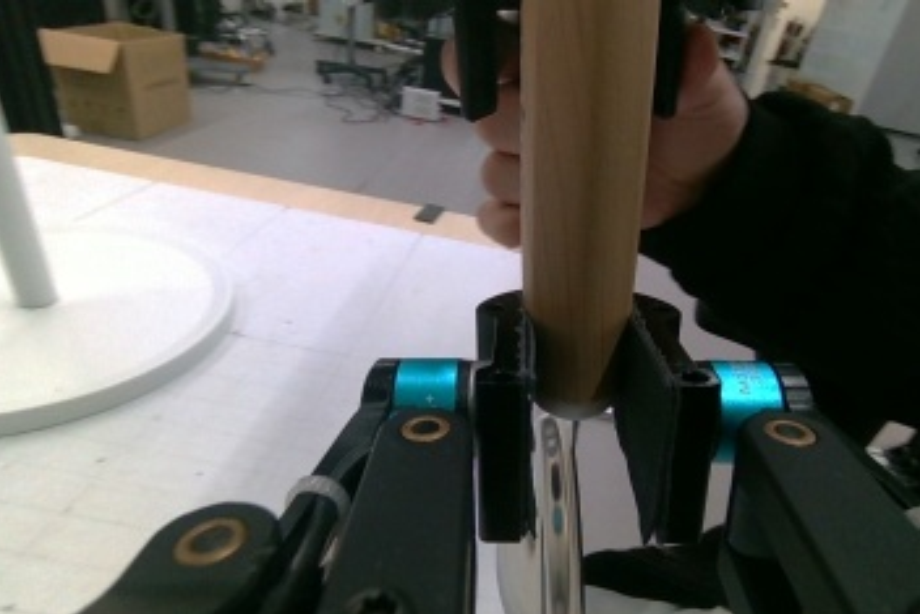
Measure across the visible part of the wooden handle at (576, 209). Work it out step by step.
Physical size ~ 1.8 cm
Edges: (524, 209), (639, 209)
Size in pixels = 639 - 524 = 115 px
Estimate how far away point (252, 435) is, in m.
0.288
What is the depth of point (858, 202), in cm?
24.4
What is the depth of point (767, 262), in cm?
25.1
